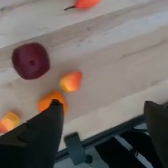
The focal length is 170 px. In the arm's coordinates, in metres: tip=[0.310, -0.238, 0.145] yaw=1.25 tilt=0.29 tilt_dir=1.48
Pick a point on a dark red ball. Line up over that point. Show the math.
Dark red ball: pixel (30, 61)
Going straight down, the gripper lands at: (66, 63)
Gap right in the picture ≈ -0.049 m
Gap up in the picture ≈ 0.015 m
Picture right, in the arm's axes = (cos(yaw), sin(yaw)) = (cos(1.25), sin(1.25)) = (0.315, 0.949)
Picture up, in the arm's axes = (-sin(yaw), cos(yaw)) = (-0.949, 0.315)
Move = gap right * picture right + gap up * picture up = -0.049 * (0.315, 0.949) + 0.015 * (-0.949, 0.315) = (-0.030, -0.042) m
Target = tip + move = (0.310, -0.238) + (-0.030, -0.042) = (0.280, -0.280) m
Distance to move = sqrt((-0.030)^2 + (-0.042)^2) = 0.052 m
Lined up before moving (within 0.02 m)? 0.052 >= 0.02, so no
